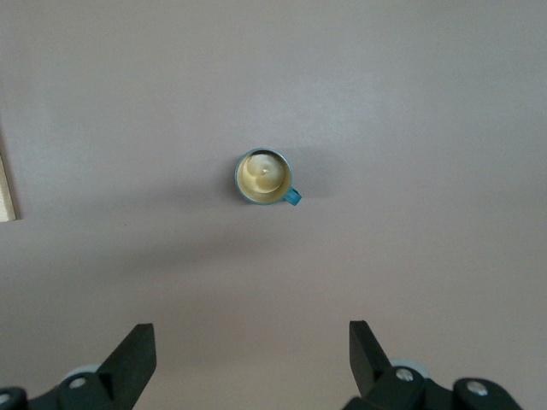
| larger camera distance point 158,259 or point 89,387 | Point 158,259 |
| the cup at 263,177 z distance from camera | 56.6 cm |
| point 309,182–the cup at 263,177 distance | 8.0 cm |
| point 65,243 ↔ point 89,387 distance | 57.1 cm |
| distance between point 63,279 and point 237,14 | 54.7 cm |
